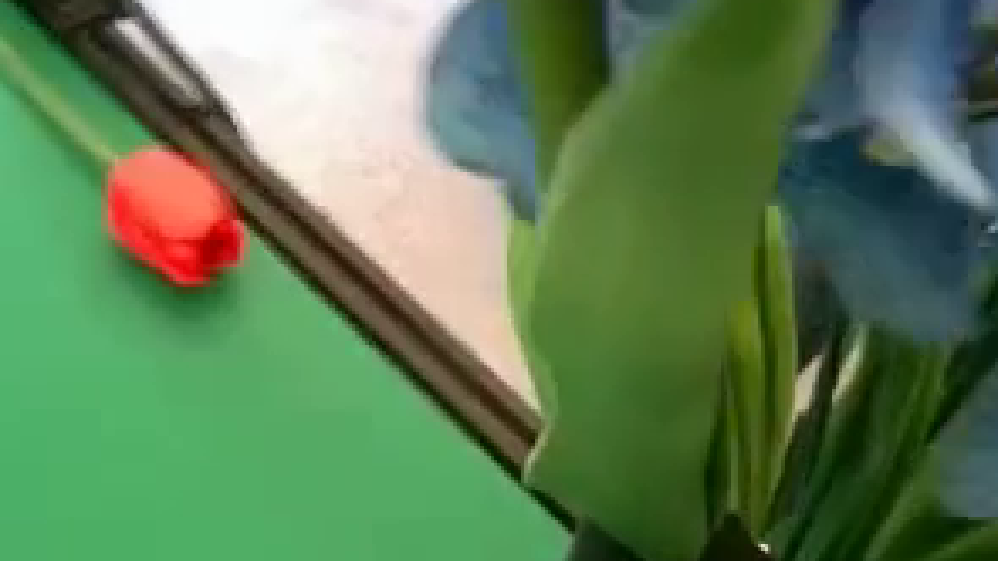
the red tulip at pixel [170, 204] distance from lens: 34.9 cm.
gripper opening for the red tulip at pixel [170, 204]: 4.7 cm.
